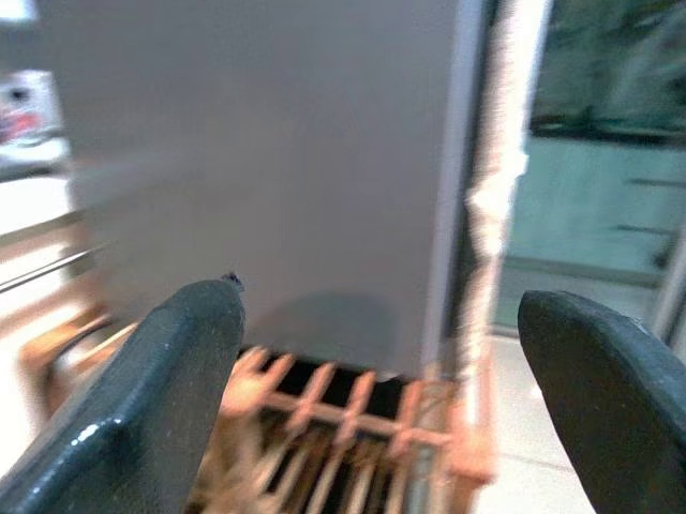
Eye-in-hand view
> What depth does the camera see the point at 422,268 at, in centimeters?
37.2 centimeters.
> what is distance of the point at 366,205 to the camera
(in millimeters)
363 millimeters.
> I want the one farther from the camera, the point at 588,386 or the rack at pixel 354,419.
The rack at pixel 354,419.
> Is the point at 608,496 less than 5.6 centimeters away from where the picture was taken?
No.
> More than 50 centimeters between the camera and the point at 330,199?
No.
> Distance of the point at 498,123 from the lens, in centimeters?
32.4 centimeters.
